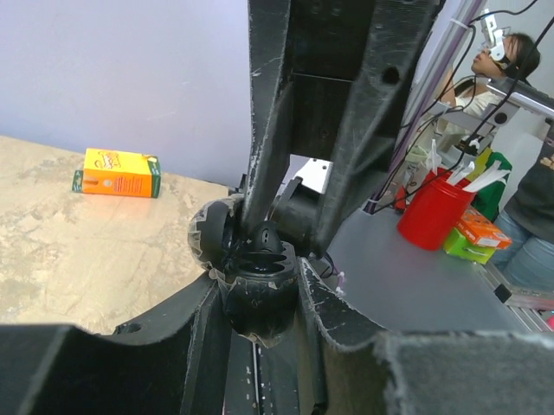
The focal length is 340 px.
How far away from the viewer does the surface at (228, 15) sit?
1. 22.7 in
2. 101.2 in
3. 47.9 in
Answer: 1
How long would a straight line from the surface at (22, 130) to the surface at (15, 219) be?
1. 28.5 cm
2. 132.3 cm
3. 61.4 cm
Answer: 1
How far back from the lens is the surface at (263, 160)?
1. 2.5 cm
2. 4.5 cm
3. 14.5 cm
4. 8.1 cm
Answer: 3
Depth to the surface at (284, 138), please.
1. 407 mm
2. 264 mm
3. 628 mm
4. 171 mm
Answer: 4
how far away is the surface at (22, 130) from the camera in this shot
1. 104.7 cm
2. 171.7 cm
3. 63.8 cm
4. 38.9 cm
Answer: 3
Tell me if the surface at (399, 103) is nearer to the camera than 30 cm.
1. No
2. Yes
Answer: 2
